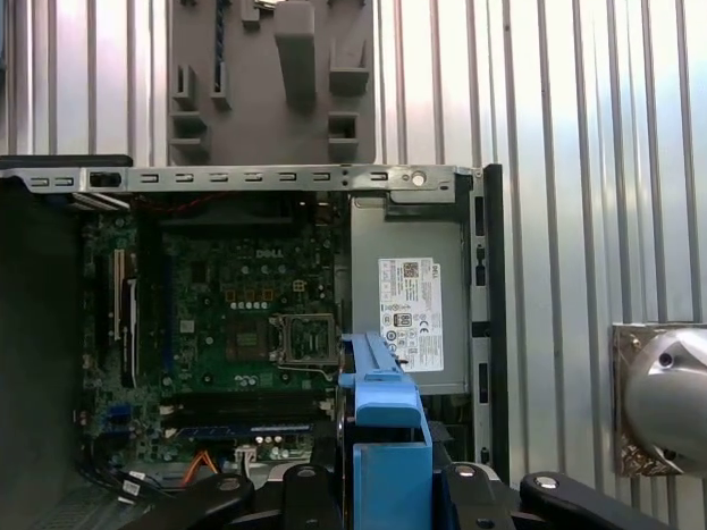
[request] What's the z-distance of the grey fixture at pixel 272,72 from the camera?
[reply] ~46.3 cm
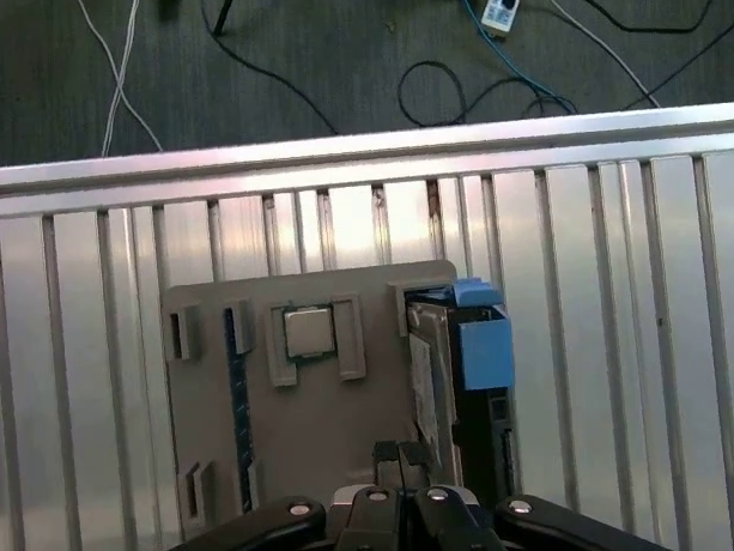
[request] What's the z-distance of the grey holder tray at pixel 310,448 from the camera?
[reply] ~33.0 cm
